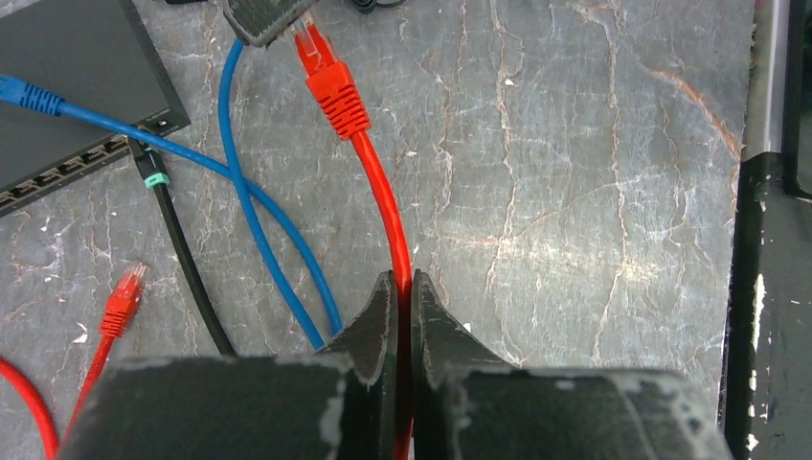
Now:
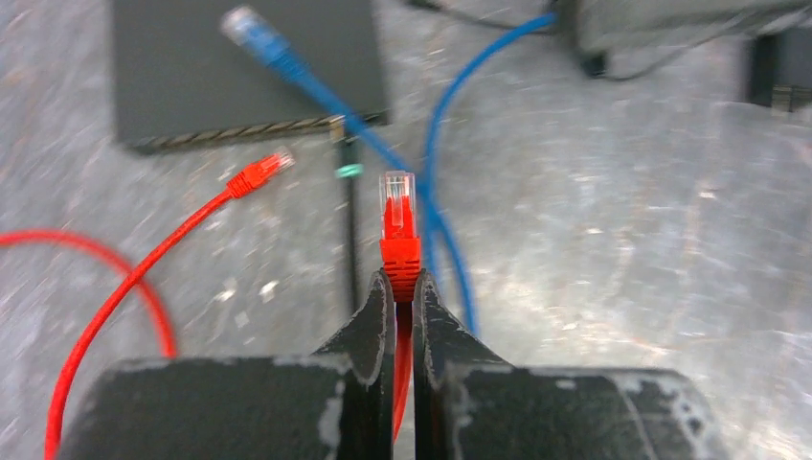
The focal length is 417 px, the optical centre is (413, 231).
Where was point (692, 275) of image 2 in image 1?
[516, 161]
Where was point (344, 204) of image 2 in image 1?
[163, 213]
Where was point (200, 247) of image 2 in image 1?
[42, 303]
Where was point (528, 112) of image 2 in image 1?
hidden
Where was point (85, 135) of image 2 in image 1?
out of view
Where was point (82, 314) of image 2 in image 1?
out of view
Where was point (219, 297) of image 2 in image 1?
[75, 343]
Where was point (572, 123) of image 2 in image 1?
[361, 61]
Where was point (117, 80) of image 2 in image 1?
out of view
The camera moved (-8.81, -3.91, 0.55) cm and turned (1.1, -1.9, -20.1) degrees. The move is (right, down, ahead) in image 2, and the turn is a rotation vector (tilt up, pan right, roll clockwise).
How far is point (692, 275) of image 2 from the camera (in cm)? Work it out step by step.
In image 1: (516, 161)
Lens distortion: small
With the camera's turn undone = (516, 161) rotated by (-1.1, 1.9, 20.1) degrees = (547, 211)
Disparity in x = 547 - 692 = -145 px
Pixels from centre = 547 - 413 = 134 px
Depth = (focal length × move right - pixels from centre × move ahead) / disparity = (417 × (-8.81) - 134 × 0.55) / (-145) = (-3673.77 - 73.7) / (-145) = -3747.47 / (-145) = 25.8 cm
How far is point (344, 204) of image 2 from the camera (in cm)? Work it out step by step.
In image 1: (163, 213)
Lens distortion: small
With the camera's turn undone = (163, 213) rotated by (-1.1, 1.9, 20.1) degrees = (201, 140)
Disparity in x = 201 - 344 = -143 px
Pixels from centre = 201 - 413 = -212 px
Depth = (focal length × move right - pixels from centre × move ahead) / disparity = (417 × (-8.81) - (-212) × 0.55) / (-143) = (-3673.77 - (-116.6)) / (-143) = -3557.17 / (-143) = 24.9 cm
